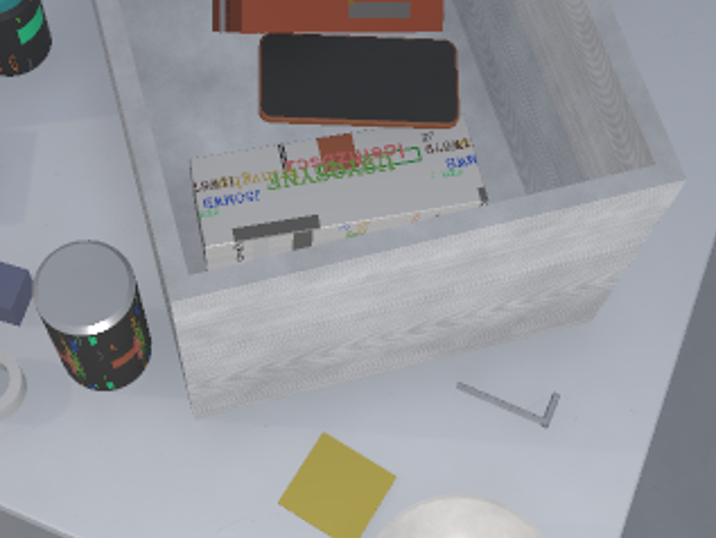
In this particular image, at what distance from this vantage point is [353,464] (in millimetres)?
844

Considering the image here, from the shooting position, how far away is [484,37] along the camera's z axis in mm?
948

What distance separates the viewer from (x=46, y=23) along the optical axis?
941mm

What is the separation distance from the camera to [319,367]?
32.38 inches

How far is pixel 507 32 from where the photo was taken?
0.896 metres

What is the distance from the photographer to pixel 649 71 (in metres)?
0.994

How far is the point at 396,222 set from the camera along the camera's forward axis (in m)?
0.863

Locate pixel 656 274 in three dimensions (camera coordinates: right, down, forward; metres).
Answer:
(0.221, 0.005, 0.921)

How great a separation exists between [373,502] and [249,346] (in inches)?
6.40

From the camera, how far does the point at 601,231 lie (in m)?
0.739

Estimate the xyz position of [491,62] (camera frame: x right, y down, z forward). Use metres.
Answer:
(0.102, -0.159, 0.946)

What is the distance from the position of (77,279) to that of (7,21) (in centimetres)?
24.4

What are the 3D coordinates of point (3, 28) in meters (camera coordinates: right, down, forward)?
(-0.265, -0.180, 0.891)

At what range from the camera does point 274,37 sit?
880 millimetres
